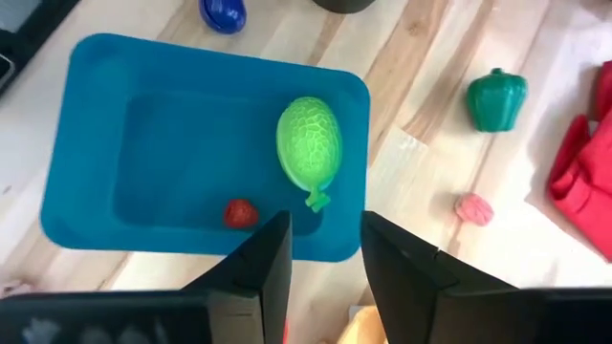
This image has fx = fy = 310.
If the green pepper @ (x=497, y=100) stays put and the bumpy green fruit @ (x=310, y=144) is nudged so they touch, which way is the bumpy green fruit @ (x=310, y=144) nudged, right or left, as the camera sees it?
right
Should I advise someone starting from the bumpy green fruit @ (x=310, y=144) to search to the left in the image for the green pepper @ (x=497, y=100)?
no
